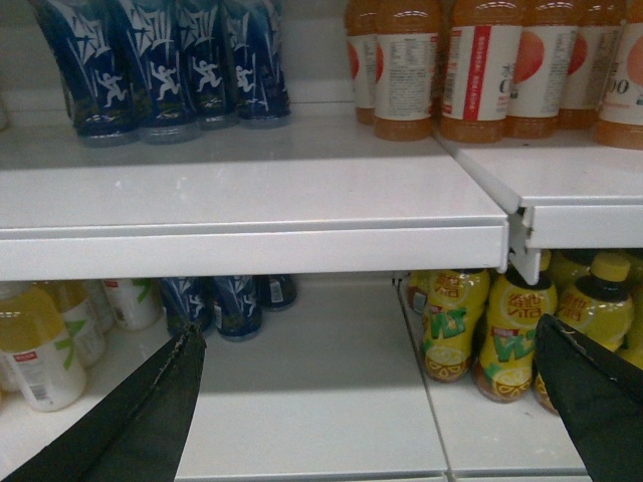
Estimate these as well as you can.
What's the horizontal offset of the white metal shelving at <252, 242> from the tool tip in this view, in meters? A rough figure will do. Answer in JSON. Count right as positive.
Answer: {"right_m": -0.06}
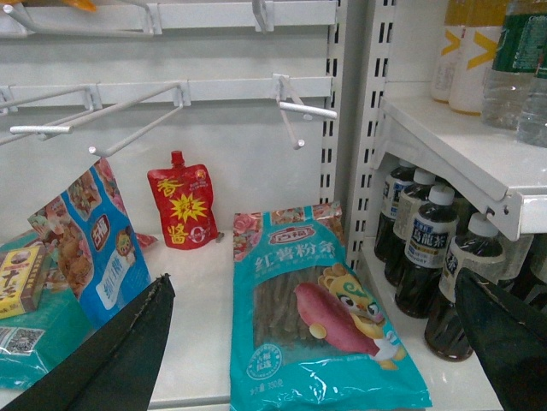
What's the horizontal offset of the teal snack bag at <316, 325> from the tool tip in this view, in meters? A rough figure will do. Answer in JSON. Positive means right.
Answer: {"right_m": 0.03}
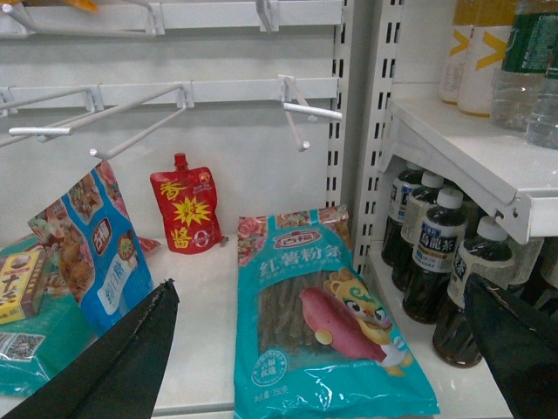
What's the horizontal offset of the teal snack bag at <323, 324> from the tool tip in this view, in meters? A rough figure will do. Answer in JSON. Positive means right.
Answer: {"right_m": 0.04}
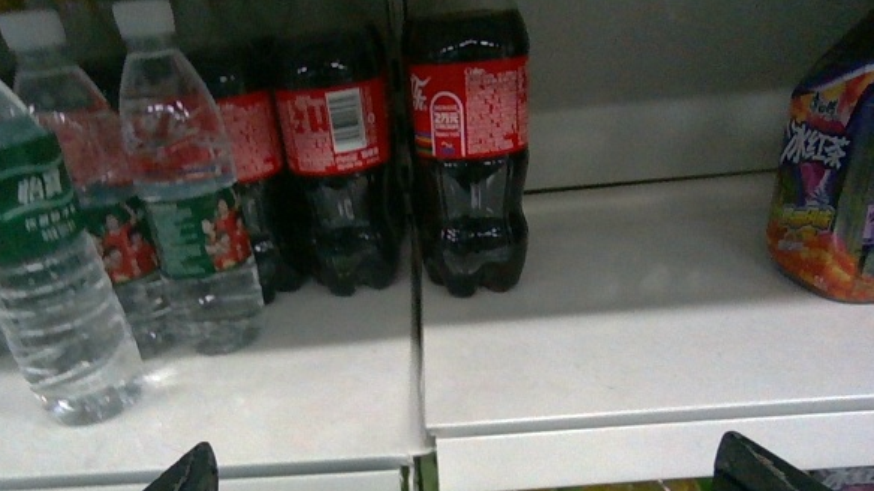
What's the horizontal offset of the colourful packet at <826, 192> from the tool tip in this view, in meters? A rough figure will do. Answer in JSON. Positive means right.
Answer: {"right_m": 0.25}
